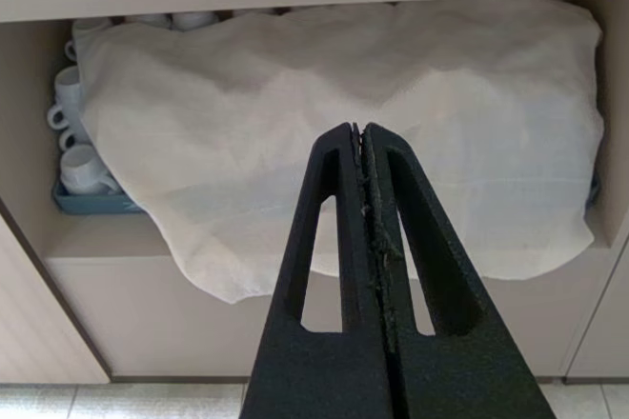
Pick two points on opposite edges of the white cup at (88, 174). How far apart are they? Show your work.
Real span ≈ 7.3 cm
Edge pixels: (87, 145), (90, 194)
Span in pixels = sqrt((90 - 87)^2 + (194 - 145)^2) = 49 px
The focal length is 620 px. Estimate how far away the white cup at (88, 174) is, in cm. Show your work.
Depth = focal length * real span / span in pixels = 620 * 7.3 / 49 = 92.4 cm
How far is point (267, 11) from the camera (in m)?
0.913
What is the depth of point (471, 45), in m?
0.819
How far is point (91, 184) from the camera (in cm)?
92.6
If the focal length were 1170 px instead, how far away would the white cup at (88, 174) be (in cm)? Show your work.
Depth = focal length * real span / span in pixels = 1170 * 7.3 / 49 = 174.3 cm
